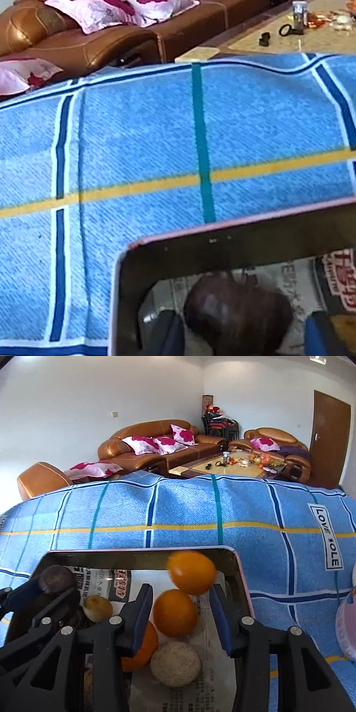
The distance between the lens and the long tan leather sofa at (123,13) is 204.3 cm.
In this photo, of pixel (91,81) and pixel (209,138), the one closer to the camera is pixel (209,138).
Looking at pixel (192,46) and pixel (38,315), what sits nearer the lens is pixel (38,315).
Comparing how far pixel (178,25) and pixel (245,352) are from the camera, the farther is pixel (178,25).
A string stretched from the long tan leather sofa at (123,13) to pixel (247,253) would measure 213.5 cm.
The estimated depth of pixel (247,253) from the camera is 15.5 cm.
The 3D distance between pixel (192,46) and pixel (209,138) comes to 210.0 cm.
